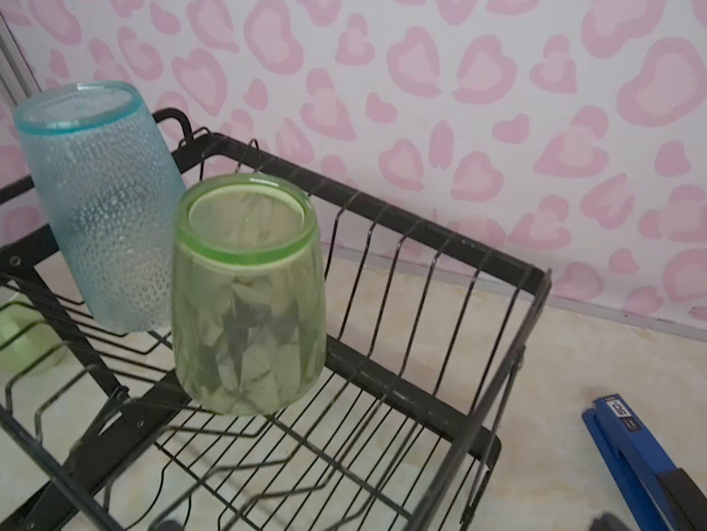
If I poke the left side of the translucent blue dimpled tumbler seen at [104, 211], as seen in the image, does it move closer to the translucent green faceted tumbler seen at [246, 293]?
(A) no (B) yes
B
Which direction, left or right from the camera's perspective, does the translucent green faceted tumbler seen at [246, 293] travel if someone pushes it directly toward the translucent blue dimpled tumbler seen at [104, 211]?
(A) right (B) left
B
